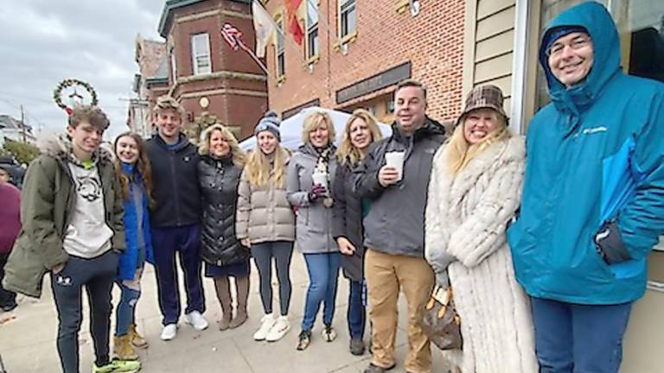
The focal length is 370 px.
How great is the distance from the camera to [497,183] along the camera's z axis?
171cm

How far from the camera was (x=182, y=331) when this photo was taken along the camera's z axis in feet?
10.8

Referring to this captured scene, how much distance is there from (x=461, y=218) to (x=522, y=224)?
31cm

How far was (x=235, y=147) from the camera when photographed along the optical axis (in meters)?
3.15

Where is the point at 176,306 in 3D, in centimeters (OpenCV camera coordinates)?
(-137, 105, 323)

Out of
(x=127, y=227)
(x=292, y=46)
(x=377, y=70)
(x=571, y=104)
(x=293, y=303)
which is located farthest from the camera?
(x=292, y=46)

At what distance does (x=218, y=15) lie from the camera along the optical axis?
15.4 meters

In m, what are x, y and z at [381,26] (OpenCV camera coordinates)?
(1.08, -3.48, 7.96)

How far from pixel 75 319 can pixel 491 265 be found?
243 centimetres

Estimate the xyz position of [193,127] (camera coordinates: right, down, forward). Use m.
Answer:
(-5.27, -2.25, 13.94)

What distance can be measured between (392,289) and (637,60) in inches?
71.9

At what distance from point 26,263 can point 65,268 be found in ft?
0.59

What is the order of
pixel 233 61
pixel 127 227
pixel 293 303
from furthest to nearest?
pixel 233 61 → pixel 293 303 → pixel 127 227

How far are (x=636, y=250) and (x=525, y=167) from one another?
1.79 feet

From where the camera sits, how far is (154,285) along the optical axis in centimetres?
470

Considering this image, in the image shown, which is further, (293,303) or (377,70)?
(377,70)

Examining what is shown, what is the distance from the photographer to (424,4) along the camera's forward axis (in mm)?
6684

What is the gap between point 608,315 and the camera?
142 centimetres

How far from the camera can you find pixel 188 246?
306cm

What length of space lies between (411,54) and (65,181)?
21.0 feet

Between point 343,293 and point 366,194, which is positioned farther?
point 343,293

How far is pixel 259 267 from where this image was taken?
305cm
